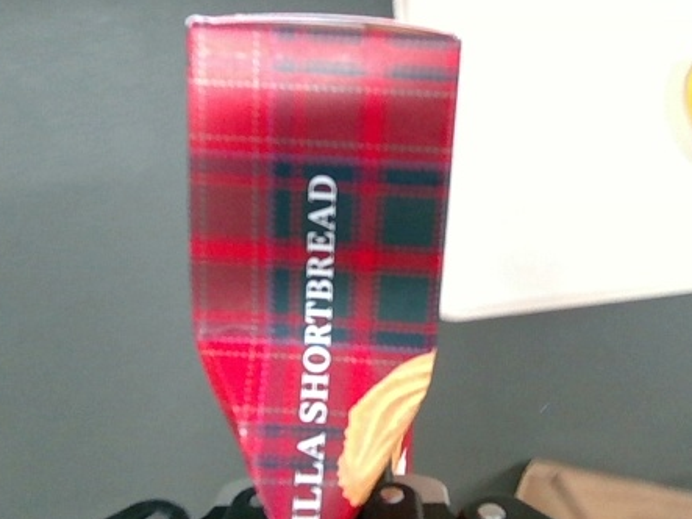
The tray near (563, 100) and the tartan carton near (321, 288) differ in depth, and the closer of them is the tartan carton.
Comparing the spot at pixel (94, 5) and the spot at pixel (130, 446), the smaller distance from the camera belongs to the spot at pixel (94, 5).
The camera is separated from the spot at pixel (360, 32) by 8.6 cm.
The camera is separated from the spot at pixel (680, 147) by 43.6 cm.
